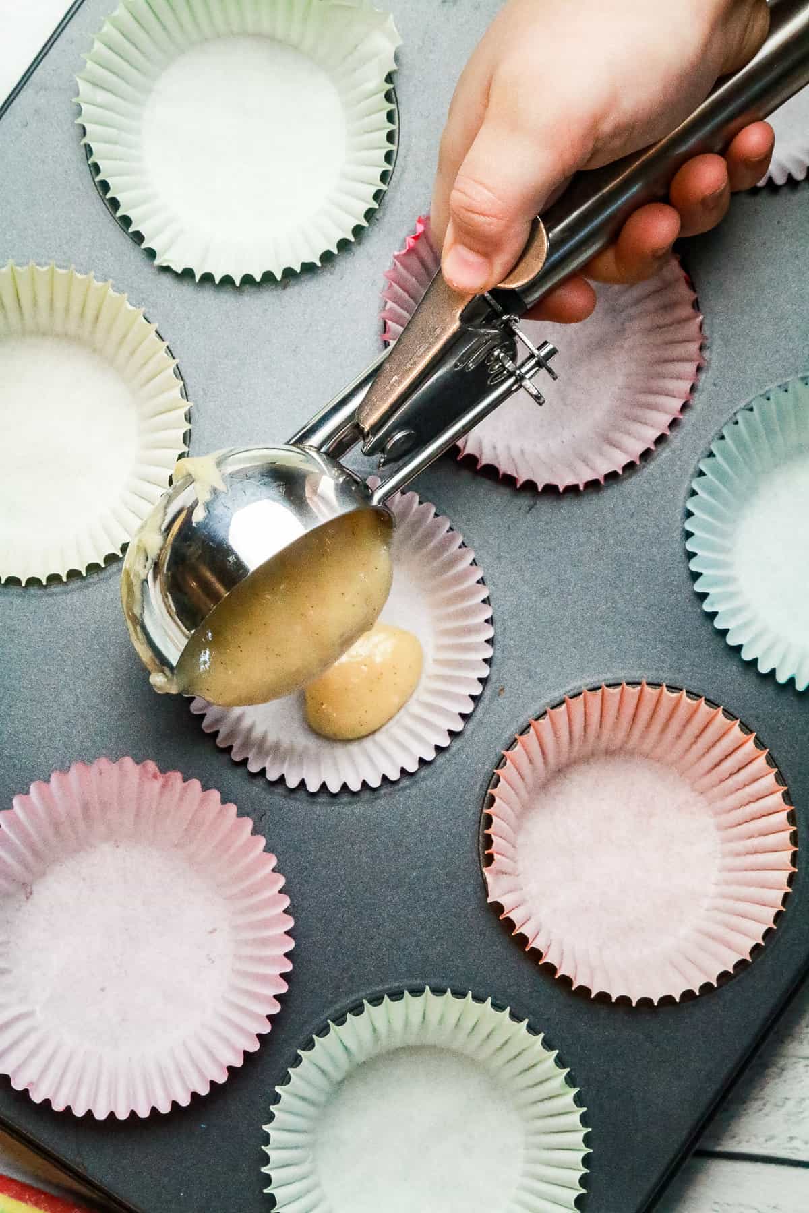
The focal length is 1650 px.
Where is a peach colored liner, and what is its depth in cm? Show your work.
Pixel: (640, 841)
Edges: (572, 697), (705, 984)
Size in the image = √((705 − 572)² + (984 − 697)²) = 316 px
Physical size ≈ 6.8 cm
Distance = focal length × physical size / size in the image = 1650 × 6.8 / 316 = 35.5 cm
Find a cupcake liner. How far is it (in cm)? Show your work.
Pixel: (591, 382)
Edges: (385, 339), (690, 394)
Size in the image = √((690 − 385)² + (394 − 339)²) = 310 px
Physical size ≈ 6.9 cm
Distance = focal length × physical size / size in the image = 1650 × 6.9 / 310 = 36.7 cm
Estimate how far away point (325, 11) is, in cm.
36.1
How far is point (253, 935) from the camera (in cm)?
34.5
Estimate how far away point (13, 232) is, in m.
0.361
